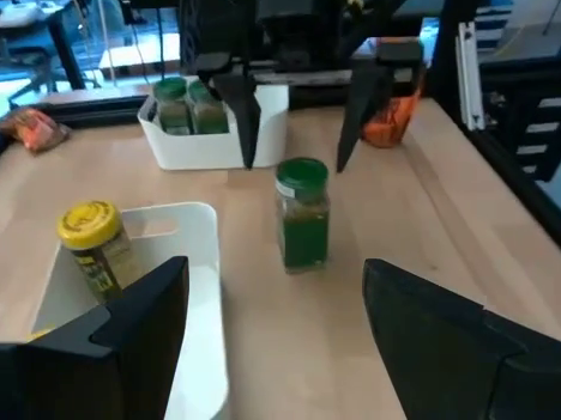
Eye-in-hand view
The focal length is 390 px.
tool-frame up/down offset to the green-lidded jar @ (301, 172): Down 2.8 centimetres.
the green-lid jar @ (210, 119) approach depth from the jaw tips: 41.0 centimetres.
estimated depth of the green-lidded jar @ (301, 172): 32.7 centimetres.
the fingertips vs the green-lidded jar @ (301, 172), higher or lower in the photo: Lower.
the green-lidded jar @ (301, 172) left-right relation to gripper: Right.
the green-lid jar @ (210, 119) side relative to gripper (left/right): Left.
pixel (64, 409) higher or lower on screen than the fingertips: Lower.
